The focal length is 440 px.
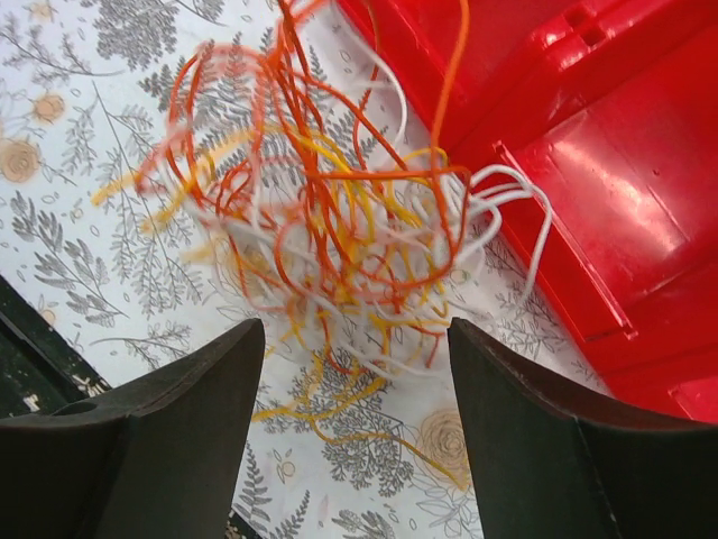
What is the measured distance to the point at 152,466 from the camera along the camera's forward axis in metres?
0.07

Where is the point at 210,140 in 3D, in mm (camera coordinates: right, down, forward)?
(-89, -80, 262)

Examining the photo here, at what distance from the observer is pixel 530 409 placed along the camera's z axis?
0.260 ft

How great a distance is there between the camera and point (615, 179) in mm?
226

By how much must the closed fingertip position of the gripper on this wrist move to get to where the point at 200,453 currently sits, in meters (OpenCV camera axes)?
(-0.032, 0.018, -0.058)

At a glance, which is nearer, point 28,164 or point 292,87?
point 292,87

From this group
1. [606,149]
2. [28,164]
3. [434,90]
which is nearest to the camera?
[434,90]

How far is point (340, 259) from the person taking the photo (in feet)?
0.80

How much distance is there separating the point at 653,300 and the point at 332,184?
0.571 feet

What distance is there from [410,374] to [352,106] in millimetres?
153

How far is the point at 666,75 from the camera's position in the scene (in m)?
0.23

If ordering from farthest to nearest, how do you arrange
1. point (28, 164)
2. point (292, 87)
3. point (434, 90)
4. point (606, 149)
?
point (28, 164) → point (292, 87) → point (606, 149) → point (434, 90)

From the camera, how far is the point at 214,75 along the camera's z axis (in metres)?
0.27

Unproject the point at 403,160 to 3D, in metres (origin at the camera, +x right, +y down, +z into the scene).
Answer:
(0.024, -0.063, 0.244)

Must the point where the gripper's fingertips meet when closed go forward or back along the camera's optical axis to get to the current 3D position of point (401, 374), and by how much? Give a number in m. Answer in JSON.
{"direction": "forward", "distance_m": 0.086}

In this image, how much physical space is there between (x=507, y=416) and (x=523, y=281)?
152mm

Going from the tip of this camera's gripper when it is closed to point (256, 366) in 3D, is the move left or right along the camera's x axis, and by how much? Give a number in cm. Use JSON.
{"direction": "left", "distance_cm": 3.1}

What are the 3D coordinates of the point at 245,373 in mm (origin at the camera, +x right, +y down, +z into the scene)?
(-32, 28, 124)

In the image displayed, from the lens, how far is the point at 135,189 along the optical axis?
0.875ft

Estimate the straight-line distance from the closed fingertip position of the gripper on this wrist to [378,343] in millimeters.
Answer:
92

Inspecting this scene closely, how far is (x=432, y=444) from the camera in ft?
0.76

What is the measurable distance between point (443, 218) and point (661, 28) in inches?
4.70

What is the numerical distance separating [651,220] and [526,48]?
11.8 centimetres

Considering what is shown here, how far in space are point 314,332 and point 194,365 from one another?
14.4cm

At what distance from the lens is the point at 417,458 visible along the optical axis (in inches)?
9.09

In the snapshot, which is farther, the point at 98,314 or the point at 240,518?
the point at 98,314

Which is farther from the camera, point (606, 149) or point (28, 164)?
point (28, 164)
